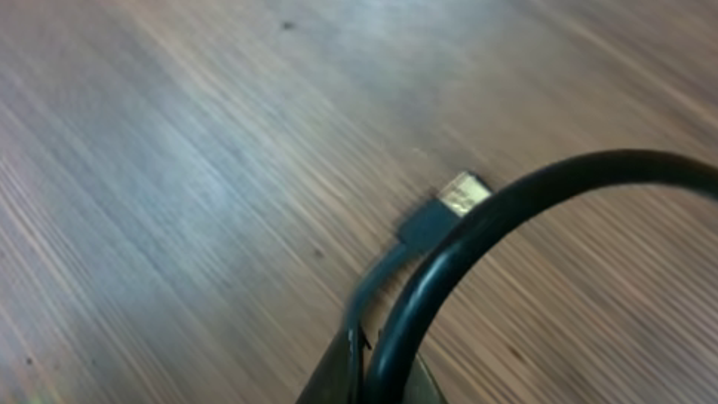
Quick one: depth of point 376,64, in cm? Maybe 15.9 centimetres.
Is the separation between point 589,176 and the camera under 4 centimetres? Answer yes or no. No.
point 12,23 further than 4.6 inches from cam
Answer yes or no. Yes.
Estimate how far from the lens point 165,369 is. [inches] About 9.5 inches.
